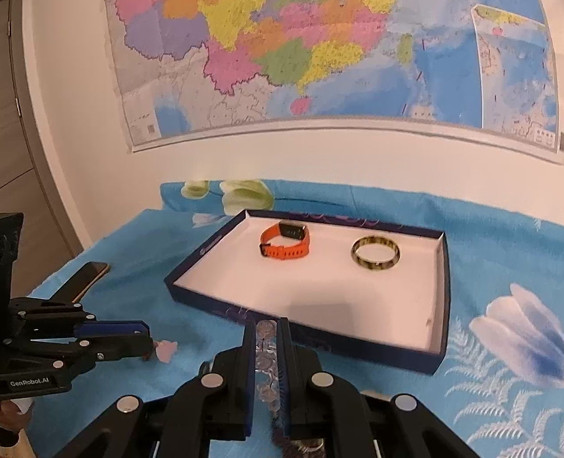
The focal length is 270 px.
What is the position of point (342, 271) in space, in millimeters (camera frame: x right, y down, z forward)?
(71, 48, 306)

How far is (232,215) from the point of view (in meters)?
0.54

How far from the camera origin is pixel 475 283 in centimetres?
25.1

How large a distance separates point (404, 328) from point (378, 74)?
32.6cm

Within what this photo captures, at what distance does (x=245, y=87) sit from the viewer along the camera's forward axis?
42.4cm

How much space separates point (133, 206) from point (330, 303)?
2.466 feet

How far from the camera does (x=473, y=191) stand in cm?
32.8

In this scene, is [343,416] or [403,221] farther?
[403,221]

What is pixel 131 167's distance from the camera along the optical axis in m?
0.69

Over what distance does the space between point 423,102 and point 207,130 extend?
1.294 feet

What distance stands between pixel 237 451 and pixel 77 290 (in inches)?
13.94

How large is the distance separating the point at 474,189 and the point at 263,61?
38.0 cm

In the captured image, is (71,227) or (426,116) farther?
(71,227)

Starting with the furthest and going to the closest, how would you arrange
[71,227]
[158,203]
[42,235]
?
[71,227]
[42,235]
[158,203]

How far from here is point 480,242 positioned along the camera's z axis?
12.33 inches

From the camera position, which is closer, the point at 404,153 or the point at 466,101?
the point at 466,101

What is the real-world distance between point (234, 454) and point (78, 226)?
1.41 m

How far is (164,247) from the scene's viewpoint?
0.42 m

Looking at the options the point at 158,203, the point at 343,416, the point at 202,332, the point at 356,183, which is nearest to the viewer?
the point at 343,416

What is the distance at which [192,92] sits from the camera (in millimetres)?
476

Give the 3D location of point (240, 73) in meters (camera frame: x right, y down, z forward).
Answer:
(-0.067, -0.275, 0.414)

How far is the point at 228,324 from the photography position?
26.0cm

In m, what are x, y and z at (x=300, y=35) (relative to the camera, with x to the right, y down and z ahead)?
(0.033, -0.297, 0.335)
